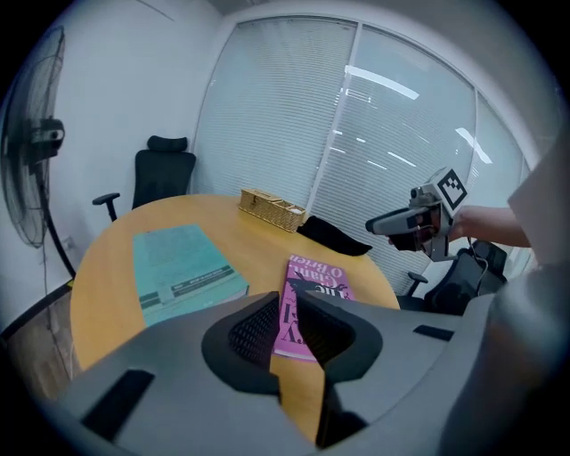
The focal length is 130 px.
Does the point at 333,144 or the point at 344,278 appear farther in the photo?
the point at 333,144

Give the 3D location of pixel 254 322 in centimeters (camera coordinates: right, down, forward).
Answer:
(-2.0, 5.9, 7.3)

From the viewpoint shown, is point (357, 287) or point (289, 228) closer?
point (357, 287)

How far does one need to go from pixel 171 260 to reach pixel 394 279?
50.59 inches

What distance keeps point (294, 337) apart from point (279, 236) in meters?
0.35

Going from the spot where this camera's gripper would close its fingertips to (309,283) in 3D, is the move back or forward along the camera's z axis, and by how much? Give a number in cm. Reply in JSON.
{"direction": "forward", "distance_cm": 15.9}

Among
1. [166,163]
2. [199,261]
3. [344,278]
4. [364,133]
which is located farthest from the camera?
[166,163]

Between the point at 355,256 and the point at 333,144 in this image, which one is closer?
the point at 355,256

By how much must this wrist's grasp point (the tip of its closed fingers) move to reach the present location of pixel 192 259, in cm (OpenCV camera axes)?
(-18.5, 0.7, 11.3)

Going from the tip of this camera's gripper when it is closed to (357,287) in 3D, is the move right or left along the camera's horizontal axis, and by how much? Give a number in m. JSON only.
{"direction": "right", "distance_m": 0.195}

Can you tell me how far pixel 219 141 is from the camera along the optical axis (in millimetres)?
847

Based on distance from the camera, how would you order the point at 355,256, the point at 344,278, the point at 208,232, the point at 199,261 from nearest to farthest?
the point at 199,261, the point at 344,278, the point at 208,232, the point at 355,256

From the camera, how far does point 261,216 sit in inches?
22.69

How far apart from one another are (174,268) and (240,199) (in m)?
0.61

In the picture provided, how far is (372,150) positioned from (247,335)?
0.95 m

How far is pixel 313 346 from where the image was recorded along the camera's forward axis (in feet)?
0.25

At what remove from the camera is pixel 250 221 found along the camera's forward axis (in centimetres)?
52.9

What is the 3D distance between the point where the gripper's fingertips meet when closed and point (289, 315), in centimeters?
11.8

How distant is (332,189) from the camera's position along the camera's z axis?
30.91 inches

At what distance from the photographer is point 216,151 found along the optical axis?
34.68 inches

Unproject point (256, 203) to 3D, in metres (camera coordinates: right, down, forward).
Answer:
(-0.125, -0.106, 0.567)

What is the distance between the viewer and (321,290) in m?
0.26

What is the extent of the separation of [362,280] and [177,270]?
1.546 feet

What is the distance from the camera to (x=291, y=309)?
0.20 metres

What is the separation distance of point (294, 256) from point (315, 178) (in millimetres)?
603

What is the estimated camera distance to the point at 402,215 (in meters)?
0.18

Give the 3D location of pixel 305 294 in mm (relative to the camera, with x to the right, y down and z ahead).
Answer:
(16, 52, 98)
